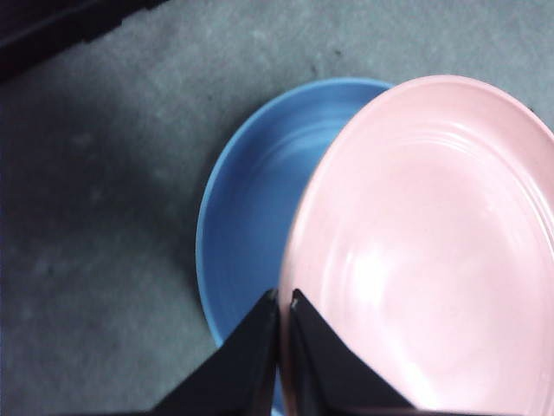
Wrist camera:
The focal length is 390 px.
The spot at (117, 223) is how far from the spot at (499, 393) (centimetres)?
Answer:
19.5 cm
Where along the depth axis is the spot at (229, 340), counting from the camera (centimetres)?
Answer:
9.2 cm
Is the spot at (499, 393) or is the spot at (274, 47) the farther one from the camera?
Answer:
the spot at (274, 47)
The spot at (443, 276) — depth (centimetres)?
Answer:
15.2 cm
Verify: the spot at (117, 223) has smaller depth from the camera than the spot at (257, 399).
Answer:
no
Can you tell how far the spot at (24, 392) is from the camera (centimetres)?
Answer:
18.4 cm
If I drew a straight line from the spot at (24, 392) to the spot at (443, 276), how long would it be (centimetres)?
Answer:
19.5 cm
Please give distance of the spot at (229, 340) from the spot at (257, 399). (in centimetres)
Answer:
1.5 cm
